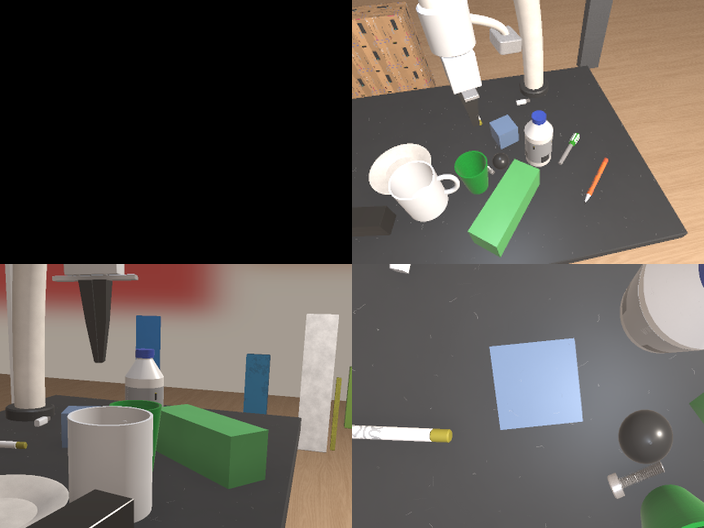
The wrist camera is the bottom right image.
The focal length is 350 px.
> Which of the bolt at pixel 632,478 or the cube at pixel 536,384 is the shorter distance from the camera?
the cube
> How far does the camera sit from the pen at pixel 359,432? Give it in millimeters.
290 millimeters
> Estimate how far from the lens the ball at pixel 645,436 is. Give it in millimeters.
230 millimeters
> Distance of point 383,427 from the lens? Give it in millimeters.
290 millimeters
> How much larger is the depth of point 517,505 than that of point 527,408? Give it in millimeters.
63 millimeters
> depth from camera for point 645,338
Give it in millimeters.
212 millimeters
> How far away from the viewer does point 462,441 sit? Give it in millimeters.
290 millimeters
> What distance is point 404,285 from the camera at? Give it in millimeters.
284 millimeters
